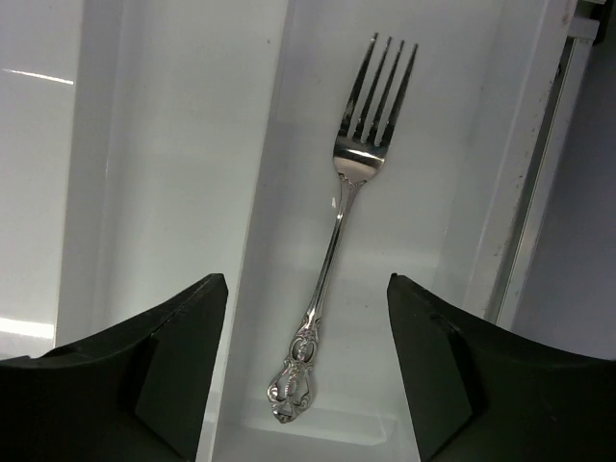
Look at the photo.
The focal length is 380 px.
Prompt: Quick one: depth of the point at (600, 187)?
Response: Its depth is about 7.5in.

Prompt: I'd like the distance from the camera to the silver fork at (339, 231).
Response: Looks like 7.8in.

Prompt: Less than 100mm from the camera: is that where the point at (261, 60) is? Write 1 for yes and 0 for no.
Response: 0

